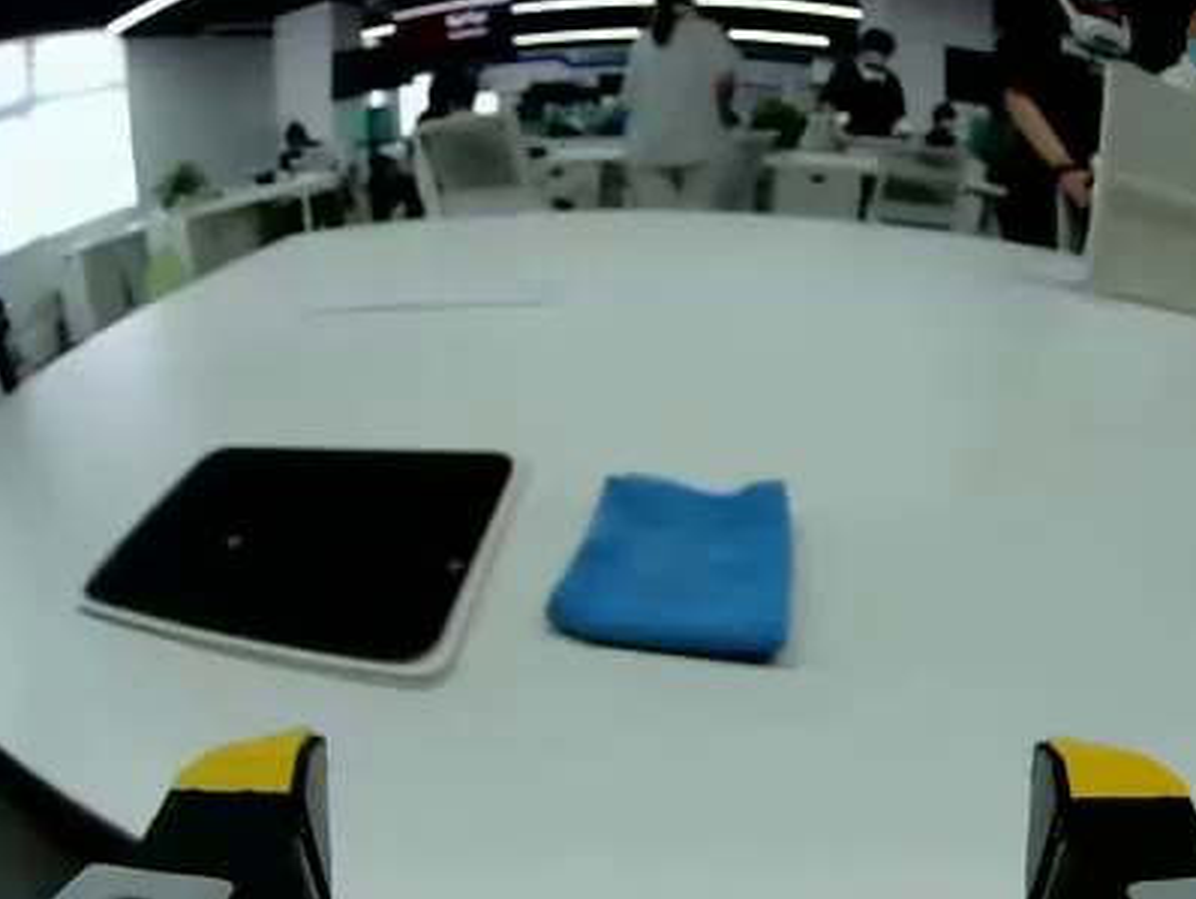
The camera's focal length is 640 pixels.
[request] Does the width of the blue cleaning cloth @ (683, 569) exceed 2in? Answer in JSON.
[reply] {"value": true}
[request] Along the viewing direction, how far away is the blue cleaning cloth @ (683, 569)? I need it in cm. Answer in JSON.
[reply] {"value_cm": 26.6}
